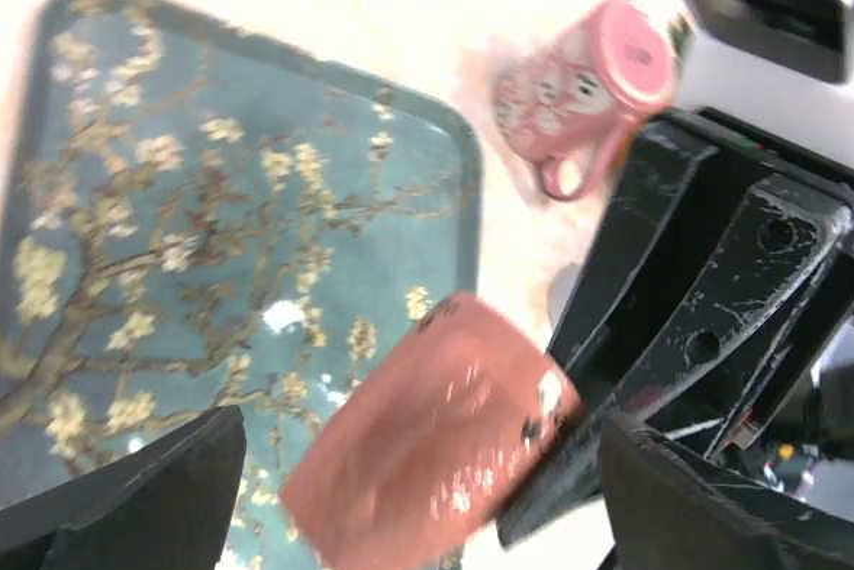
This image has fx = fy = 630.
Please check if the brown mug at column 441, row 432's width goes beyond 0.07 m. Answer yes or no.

No.

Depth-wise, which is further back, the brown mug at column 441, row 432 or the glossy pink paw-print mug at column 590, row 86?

Probably the glossy pink paw-print mug.

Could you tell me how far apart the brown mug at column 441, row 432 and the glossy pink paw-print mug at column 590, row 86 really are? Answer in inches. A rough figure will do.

Around 14 in.

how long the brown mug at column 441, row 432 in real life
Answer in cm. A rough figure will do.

Around 9 cm, longest side.

